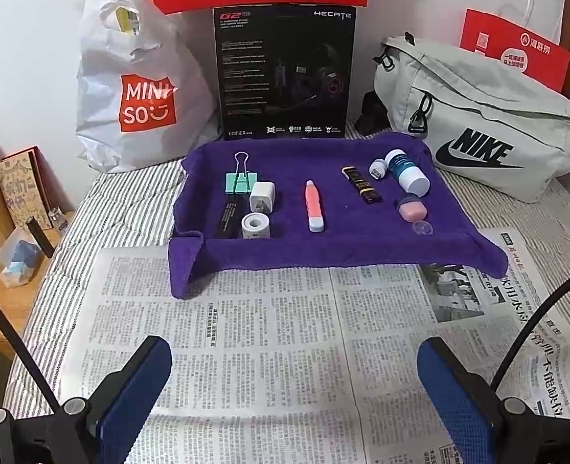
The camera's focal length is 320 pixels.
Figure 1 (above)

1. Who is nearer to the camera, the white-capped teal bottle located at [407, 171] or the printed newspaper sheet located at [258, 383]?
printed newspaper sheet
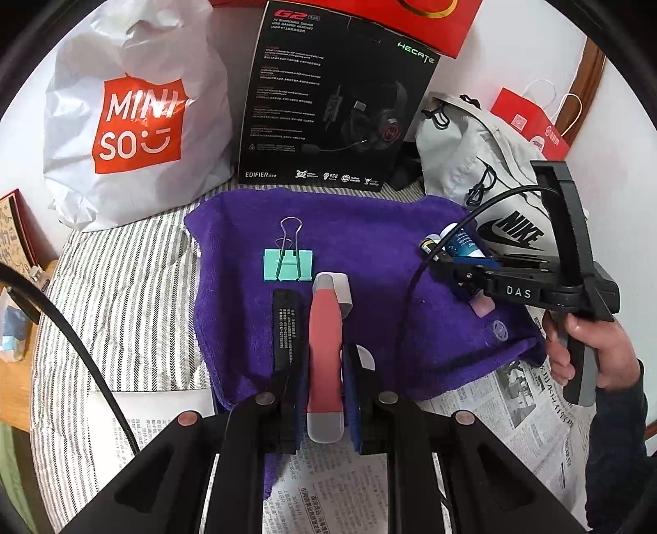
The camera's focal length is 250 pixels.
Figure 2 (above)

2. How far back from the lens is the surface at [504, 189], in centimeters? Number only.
27.7
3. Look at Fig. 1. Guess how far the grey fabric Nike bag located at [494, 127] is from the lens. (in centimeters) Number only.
37.2
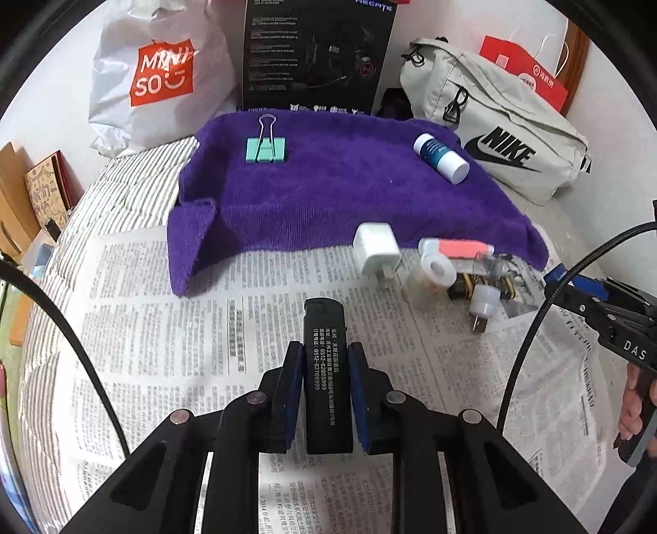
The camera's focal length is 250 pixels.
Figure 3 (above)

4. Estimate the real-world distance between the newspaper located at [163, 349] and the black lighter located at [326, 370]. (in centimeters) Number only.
10.3
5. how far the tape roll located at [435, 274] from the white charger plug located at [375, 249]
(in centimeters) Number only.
4.3
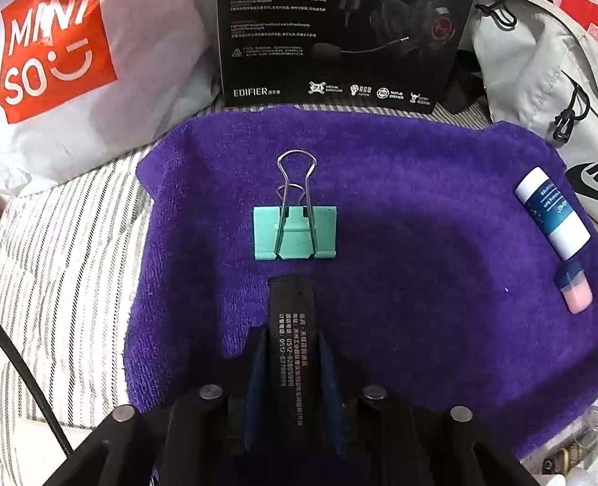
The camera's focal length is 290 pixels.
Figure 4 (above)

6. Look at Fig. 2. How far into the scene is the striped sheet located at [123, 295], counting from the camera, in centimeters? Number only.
16.9
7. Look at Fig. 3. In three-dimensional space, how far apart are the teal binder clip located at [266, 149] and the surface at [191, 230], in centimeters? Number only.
14.8
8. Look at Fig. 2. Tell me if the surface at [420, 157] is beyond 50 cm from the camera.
No.
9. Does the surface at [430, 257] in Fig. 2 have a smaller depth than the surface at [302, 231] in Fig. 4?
No.
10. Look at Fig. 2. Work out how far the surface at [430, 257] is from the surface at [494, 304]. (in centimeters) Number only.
11.3
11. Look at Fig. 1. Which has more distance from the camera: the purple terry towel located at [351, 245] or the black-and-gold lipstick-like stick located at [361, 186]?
black-and-gold lipstick-like stick
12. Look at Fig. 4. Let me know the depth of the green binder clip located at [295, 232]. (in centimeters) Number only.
14.1
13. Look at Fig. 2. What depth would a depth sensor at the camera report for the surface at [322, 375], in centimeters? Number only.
11.0
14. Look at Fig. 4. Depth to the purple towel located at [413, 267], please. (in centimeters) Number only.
14.9
